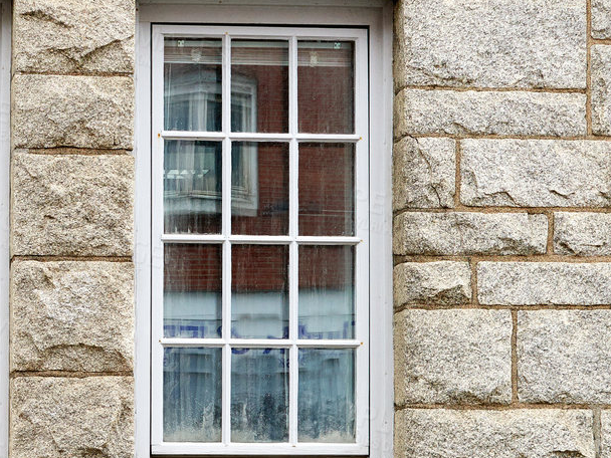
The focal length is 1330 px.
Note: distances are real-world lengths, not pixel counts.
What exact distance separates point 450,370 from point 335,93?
1.10 meters

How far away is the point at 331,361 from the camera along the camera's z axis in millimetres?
5030

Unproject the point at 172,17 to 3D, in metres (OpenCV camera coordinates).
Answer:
(-0.49, -0.77, 4.89)

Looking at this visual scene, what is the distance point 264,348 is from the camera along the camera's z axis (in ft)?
16.3

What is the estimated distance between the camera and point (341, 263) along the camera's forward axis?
5.05m

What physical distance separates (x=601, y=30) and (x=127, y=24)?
1.70 m

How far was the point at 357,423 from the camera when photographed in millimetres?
5031

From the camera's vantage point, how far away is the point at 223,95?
195 inches

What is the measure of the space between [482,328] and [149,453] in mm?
1266

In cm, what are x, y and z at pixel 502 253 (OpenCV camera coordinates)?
(68, 9, 492)

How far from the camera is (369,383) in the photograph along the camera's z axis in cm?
501

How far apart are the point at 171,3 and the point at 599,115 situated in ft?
5.18

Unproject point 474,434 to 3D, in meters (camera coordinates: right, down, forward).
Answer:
(0.59, 0.73, 4.88)

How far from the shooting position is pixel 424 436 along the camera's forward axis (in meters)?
4.84

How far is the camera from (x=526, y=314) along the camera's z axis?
4925 mm

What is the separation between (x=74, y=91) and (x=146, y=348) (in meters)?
0.96

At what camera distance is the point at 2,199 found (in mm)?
4712

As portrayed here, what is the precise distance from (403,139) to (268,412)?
111 centimetres
